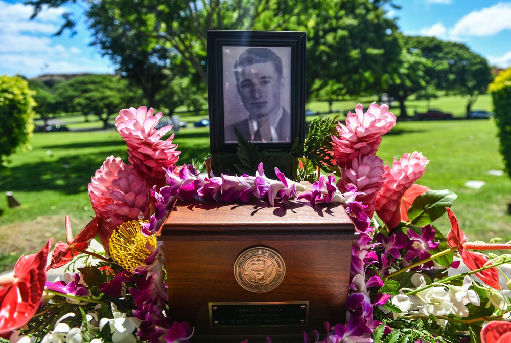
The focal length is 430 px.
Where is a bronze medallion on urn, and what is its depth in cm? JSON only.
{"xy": [259, 269], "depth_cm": 53.1}
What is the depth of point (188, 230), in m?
0.506
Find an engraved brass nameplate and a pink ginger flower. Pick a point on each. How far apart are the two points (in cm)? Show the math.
Engraved brass nameplate: pixel (259, 314), depth: about 55.5 cm
Pink ginger flower: pixel (117, 196), depth: about 58.9 cm
Offset across the image: about 24.5 cm
Depth offset = 58.9 - 55.5 = 3.4 cm
Total distance = sqrt(offset across the image^2 + depth offset^2) = sqrt(24.5^2 + 3.4^2) = 24.7 cm
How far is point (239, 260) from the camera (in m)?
0.525
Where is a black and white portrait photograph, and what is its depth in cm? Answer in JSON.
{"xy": [255, 88], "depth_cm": 71.3}
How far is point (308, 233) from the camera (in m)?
0.513
